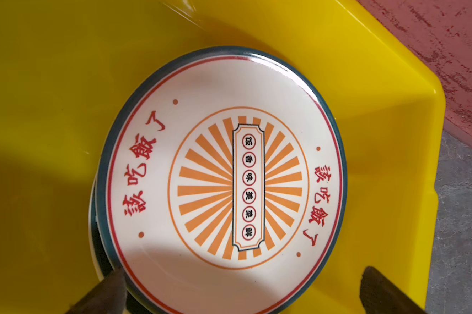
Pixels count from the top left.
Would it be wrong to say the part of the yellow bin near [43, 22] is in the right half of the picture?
yes
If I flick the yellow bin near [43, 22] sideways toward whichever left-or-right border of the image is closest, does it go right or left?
left
